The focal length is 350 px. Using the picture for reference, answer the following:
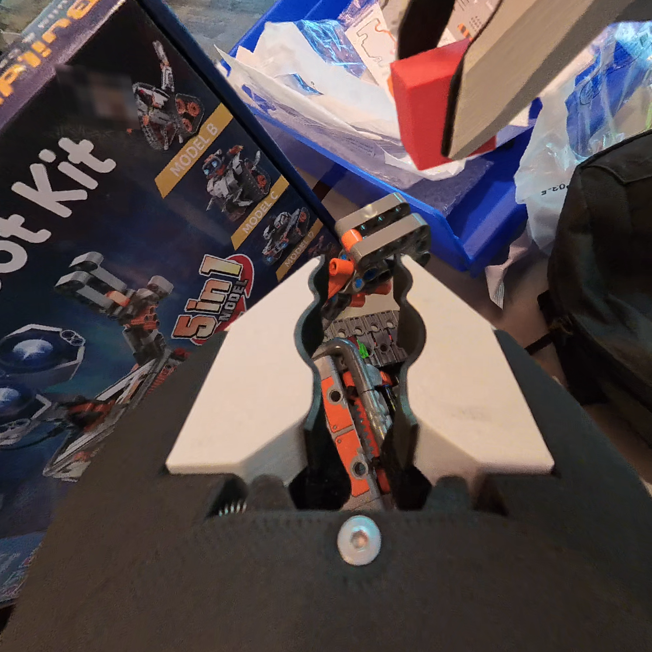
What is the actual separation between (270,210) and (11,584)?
276mm

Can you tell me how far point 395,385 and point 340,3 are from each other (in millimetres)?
386

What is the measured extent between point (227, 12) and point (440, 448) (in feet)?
12.324

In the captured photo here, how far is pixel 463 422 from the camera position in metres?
0.069

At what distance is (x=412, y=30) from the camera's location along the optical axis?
95 mm

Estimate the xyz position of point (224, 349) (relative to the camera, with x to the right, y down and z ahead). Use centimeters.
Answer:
(-2.4, 0.5, 9.2)

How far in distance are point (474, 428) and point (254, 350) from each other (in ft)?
0.175

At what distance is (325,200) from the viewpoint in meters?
0.351

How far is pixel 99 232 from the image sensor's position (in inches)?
6.11

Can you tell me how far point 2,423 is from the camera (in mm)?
182

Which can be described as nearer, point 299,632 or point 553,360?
point 299,632

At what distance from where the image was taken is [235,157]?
170 mm

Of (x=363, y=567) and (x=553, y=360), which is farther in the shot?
(x=553, y=360)

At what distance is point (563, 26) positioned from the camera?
6.1 centimetres

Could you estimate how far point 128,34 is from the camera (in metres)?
0.123

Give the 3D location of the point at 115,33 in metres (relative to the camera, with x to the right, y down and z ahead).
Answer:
(-0.071, -0.100, 0.121)

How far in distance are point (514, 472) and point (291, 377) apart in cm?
4.8

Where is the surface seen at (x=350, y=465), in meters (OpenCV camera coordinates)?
(0.012, 0.058, 0.153)

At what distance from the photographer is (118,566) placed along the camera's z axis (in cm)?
5.7

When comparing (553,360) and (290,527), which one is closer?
(290,527)
